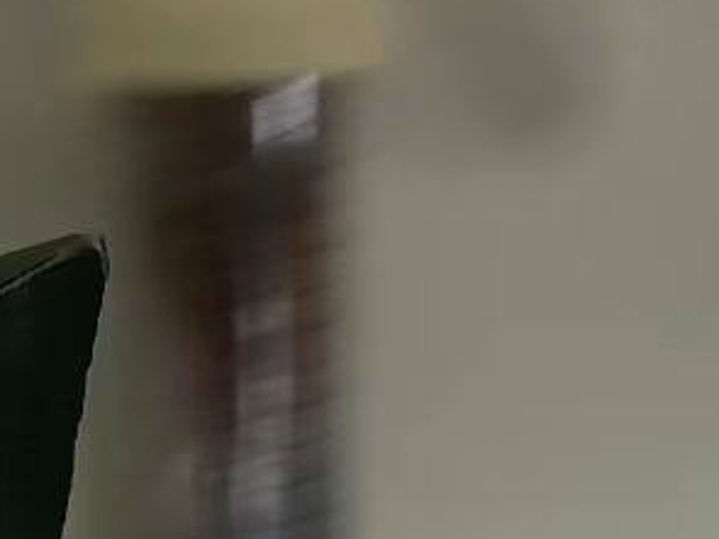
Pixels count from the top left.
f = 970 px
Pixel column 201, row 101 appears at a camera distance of 105 millimeters.
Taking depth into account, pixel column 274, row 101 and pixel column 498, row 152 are 34 millimeters apart.
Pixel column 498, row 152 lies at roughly 127 millimeters from the camera.
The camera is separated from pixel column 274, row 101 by 107 millimeters.
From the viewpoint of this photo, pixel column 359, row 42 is 117 millimeters away.
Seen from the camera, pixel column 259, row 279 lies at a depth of 111 millimeters.
